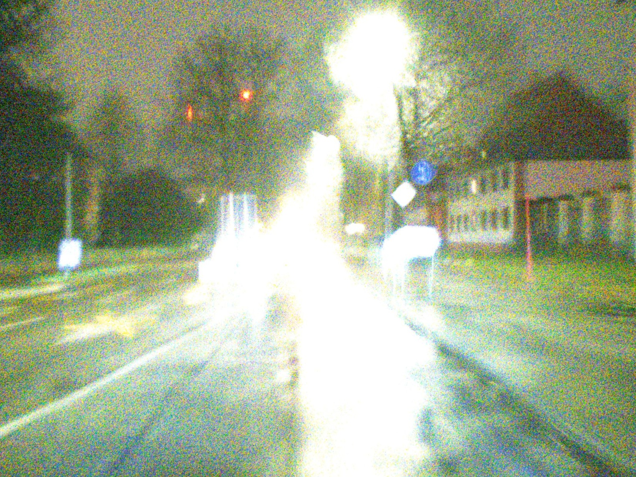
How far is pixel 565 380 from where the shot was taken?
24.6 feet

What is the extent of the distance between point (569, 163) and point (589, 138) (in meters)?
2.41

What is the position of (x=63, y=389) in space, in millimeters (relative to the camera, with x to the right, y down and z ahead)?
(-2660, 1501, 6947)

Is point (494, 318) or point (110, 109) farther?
point (110, 109)

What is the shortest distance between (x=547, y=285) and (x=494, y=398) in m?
12.5

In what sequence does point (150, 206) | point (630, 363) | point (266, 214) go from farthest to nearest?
point (150, 206) → point (266, 214) → point (630, 363)

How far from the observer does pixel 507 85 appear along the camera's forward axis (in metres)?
22.0

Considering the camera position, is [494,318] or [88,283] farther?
[88,283]

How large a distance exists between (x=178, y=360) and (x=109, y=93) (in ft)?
160

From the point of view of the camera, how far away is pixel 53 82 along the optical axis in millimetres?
31175

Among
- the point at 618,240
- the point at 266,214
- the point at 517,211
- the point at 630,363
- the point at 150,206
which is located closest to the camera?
the point at 630,363

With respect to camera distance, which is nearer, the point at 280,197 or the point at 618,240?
the point at 280,197

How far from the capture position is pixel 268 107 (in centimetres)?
4235

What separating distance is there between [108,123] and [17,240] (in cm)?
2568

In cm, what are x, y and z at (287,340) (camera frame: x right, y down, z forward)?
(-48, 153, 1061)

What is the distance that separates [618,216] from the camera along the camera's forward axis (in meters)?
33.6

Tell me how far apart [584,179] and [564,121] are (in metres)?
4.60

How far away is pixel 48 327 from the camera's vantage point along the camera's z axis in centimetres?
1120

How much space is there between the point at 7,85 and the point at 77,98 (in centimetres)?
312

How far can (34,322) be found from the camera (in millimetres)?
11615

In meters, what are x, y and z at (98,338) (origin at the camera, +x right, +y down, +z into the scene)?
(-3.29, 1.43, 9.96)

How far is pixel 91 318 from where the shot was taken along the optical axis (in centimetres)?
1238

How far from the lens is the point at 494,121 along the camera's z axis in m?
20.0
